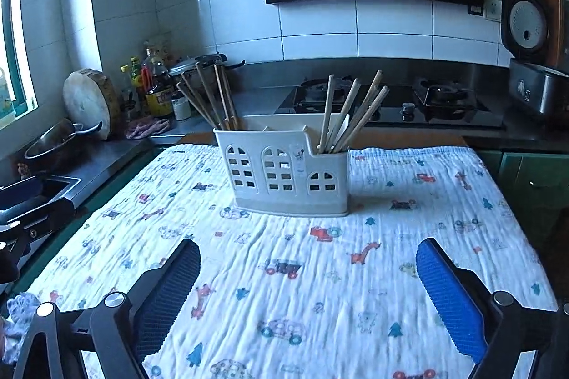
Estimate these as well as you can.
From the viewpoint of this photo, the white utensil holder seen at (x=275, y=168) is 15.6 in away.
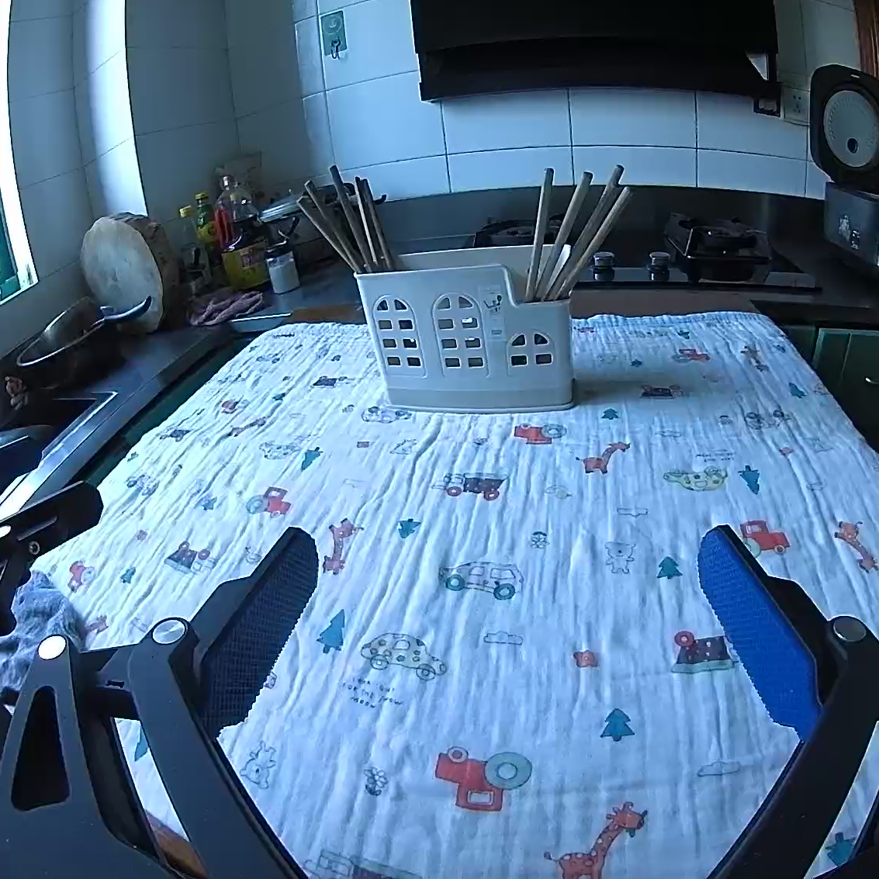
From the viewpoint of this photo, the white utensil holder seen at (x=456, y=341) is 16.8 in away.
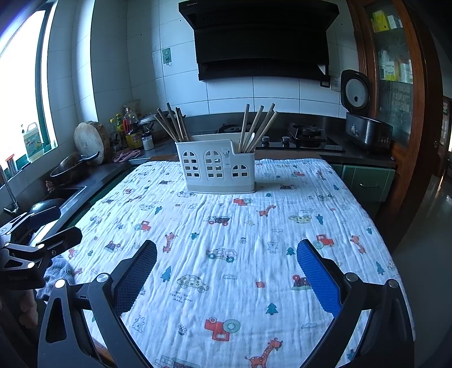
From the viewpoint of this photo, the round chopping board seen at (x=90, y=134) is 29.6 in away.
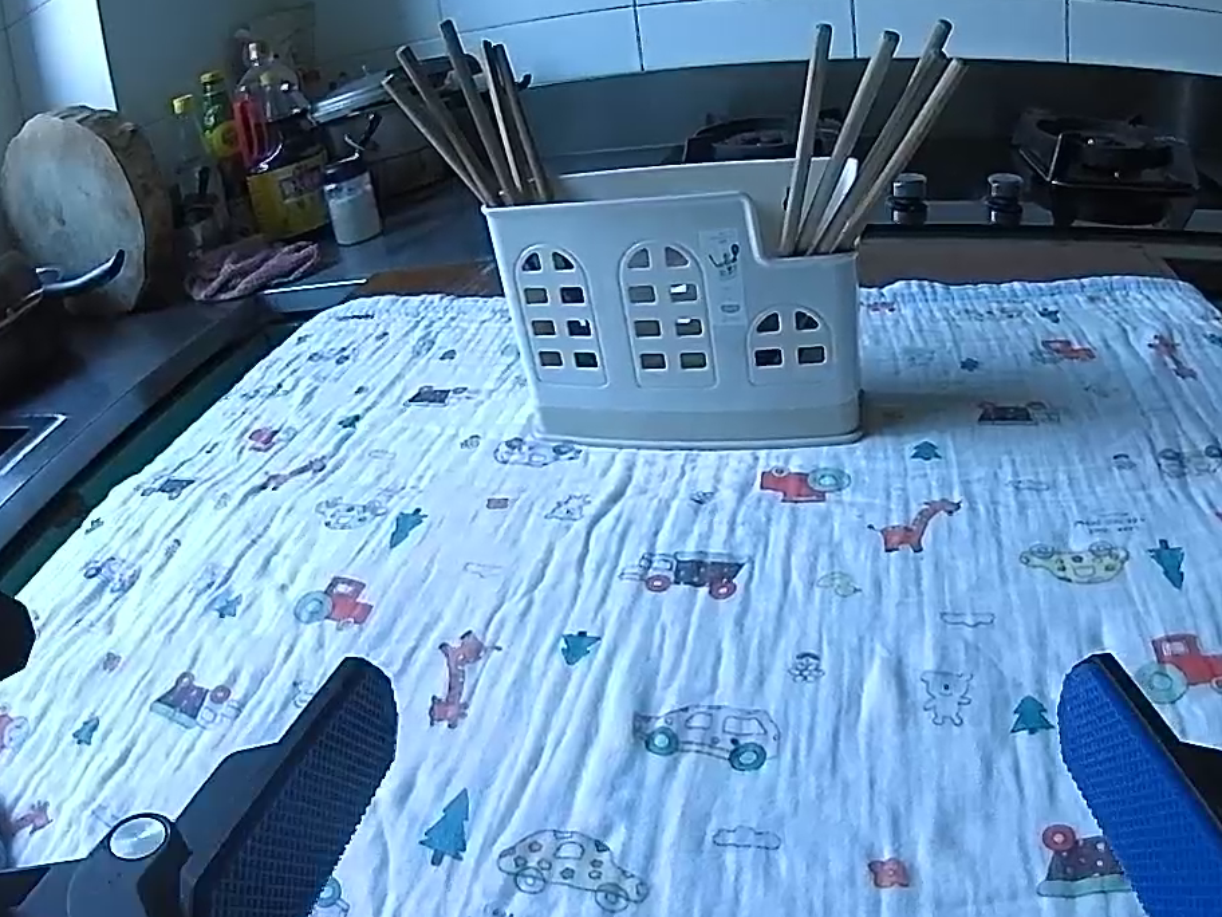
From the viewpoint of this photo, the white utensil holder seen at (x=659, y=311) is 16.6 in away.
